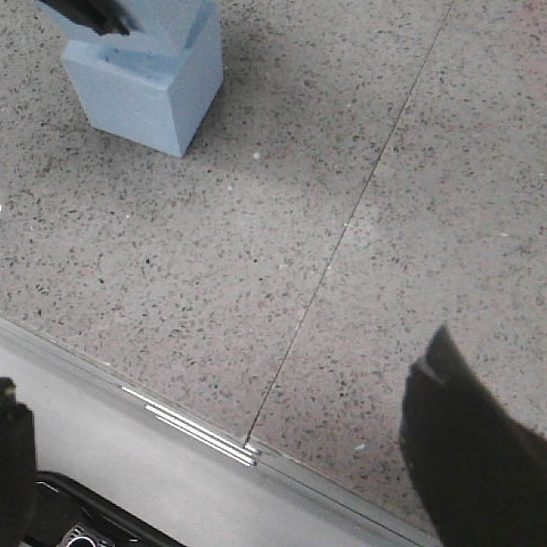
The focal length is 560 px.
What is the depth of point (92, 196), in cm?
31.2
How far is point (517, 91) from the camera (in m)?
0.32
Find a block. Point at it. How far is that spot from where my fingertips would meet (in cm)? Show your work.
Where the fingertips would meet: pixel (215, 414), depth ≈ 11.7 cm
Block: pixel (143, 97), depth ≈ 27.7 cm
Ahead = object depth − fingertip depth = 27.7 − 11.7 = 16.0 cm
Right of the fingertips ≈ -3.2 cm
Down from the fingertips ≈ -11.2 cm
Straight-line distance = √(ahead² + right² + down²) = √(16.0² + (-3.2)² + (-11.2)²) = 19.8 cm
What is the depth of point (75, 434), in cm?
113.1
